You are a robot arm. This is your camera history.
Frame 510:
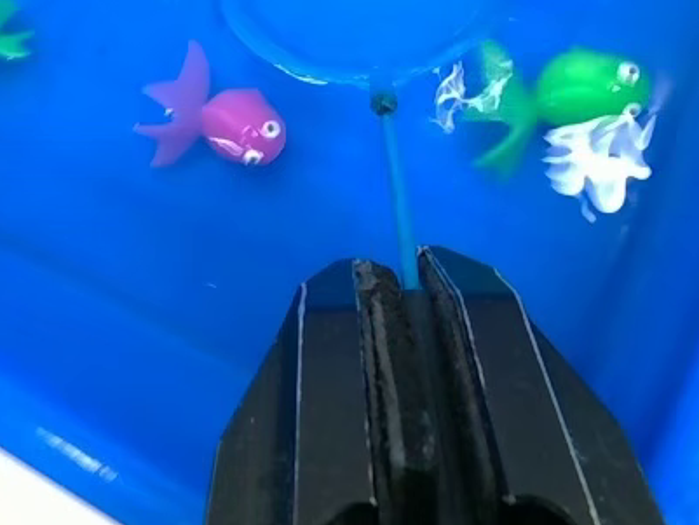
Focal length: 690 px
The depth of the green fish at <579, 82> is 5.8 in.
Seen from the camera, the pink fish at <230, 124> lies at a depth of 6.2 in.
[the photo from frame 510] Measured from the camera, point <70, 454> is 4.2 in away.
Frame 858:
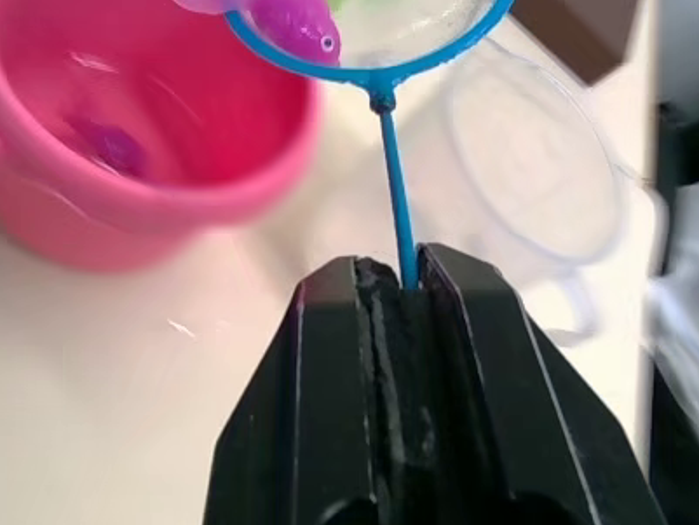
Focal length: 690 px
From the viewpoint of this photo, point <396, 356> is 2.8 in away.
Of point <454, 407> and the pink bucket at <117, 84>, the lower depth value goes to point <454, 407>.
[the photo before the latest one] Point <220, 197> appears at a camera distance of 6.6 in.
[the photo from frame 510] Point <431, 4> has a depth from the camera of 6.2 in.
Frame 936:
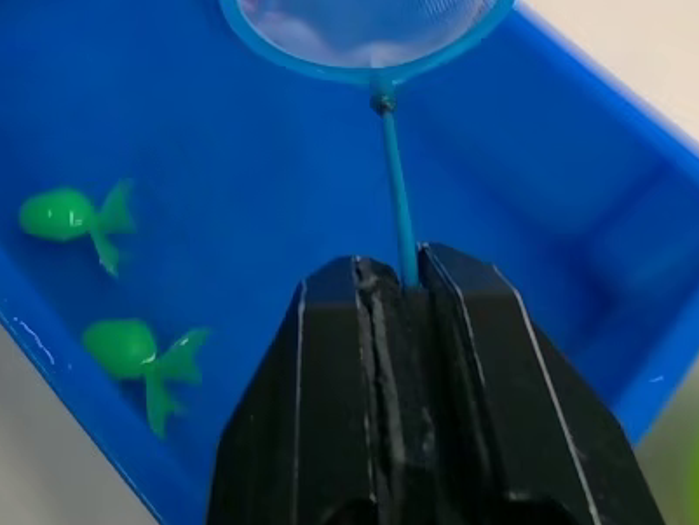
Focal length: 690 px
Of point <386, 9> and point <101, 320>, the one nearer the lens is point <386, 9>.
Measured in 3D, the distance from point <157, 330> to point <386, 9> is 4.7 in.
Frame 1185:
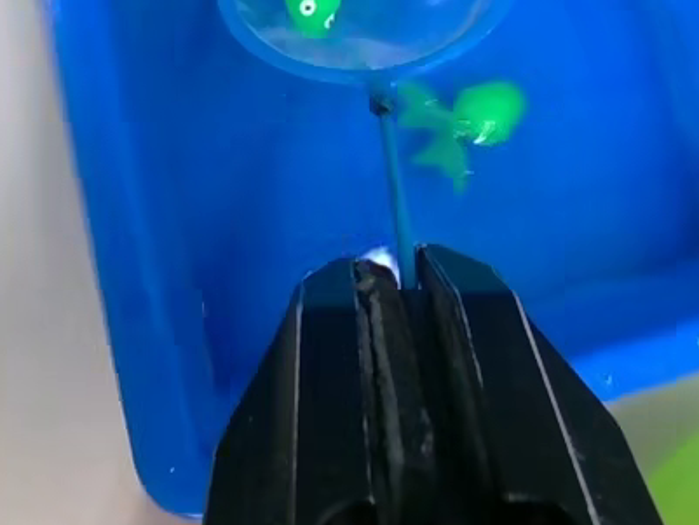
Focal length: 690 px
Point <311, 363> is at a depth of 2.7 in.
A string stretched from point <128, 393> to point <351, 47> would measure 3.9 in.
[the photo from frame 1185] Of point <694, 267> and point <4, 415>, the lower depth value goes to point <4, 415>.
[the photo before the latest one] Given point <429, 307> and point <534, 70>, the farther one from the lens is point <534, 70>.
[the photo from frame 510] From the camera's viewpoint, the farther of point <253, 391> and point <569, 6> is point <569, 6>.
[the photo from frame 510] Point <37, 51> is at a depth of 7.3 in.
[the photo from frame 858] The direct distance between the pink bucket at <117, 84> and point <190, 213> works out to 4.0 in.
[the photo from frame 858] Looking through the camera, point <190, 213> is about 7.7 in away.
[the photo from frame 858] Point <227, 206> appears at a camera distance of 8.0 in.
